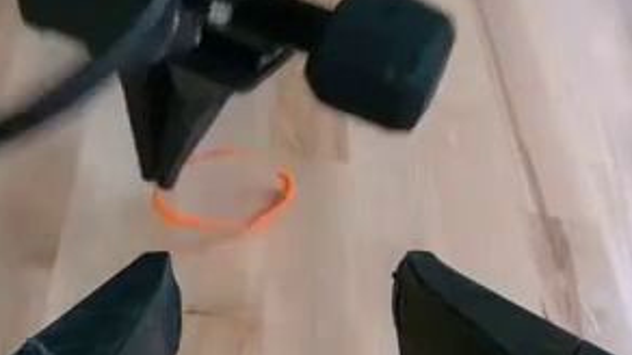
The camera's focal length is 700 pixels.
In this picture, how far from the camera is the point at (224, 202) (mm)? -> roughly 329mm
What depth would a depth sensor at the camera report for the point at (178, 150) (mm)? -> roughly 279mm
Estimate how far from the lens the point at (202, 5) is. Give it in mm. -> roughly 195mm
what depth is the point at (598, 252) at
Give it in mm. -> roughly 371mm
What depth does the camera see the point at (472, 24) at (mm)? -> roughly 463mm
